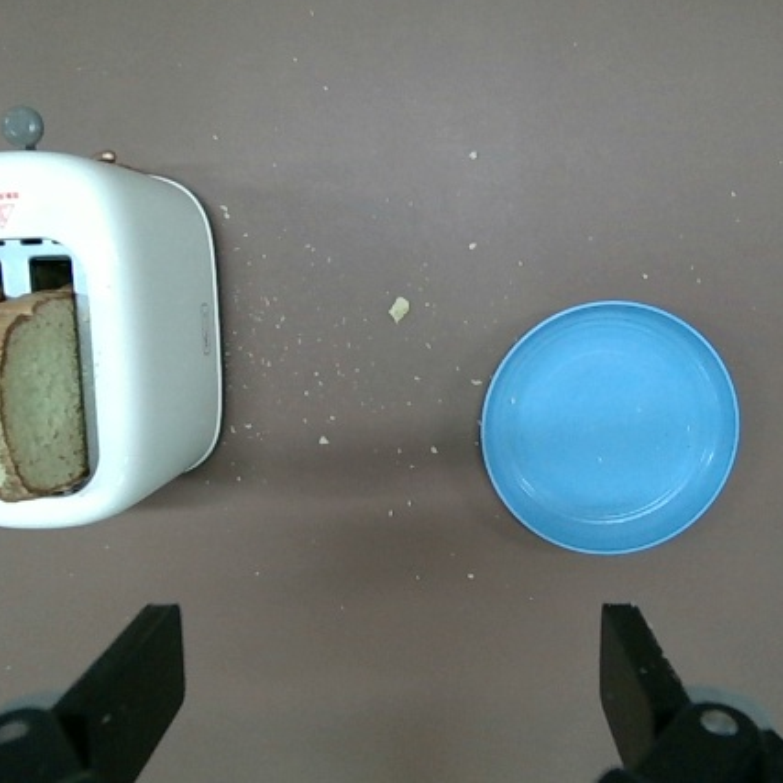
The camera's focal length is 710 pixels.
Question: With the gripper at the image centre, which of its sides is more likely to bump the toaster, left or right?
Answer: left

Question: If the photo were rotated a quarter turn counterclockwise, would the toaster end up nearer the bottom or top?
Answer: bottom

